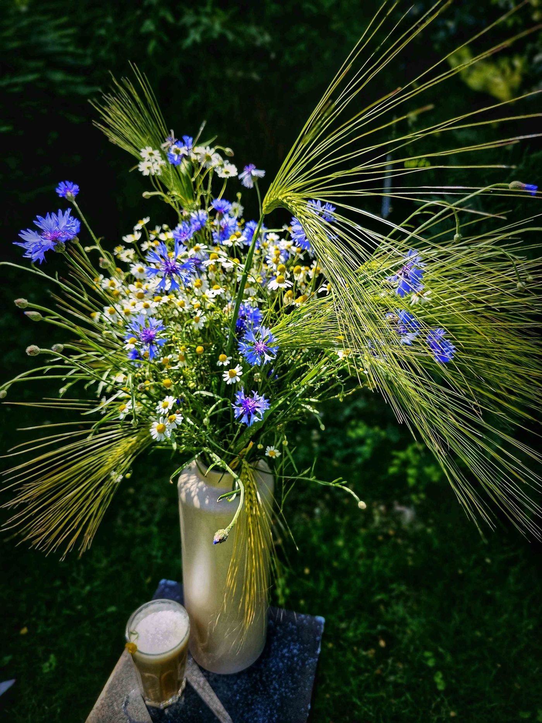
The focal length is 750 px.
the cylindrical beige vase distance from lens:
0.730 m
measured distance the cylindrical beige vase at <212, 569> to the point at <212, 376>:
0.187 m
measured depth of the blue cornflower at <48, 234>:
0.635 m
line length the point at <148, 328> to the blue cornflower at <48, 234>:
0.115 m
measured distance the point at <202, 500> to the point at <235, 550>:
0.058 m
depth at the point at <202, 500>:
0.709 m
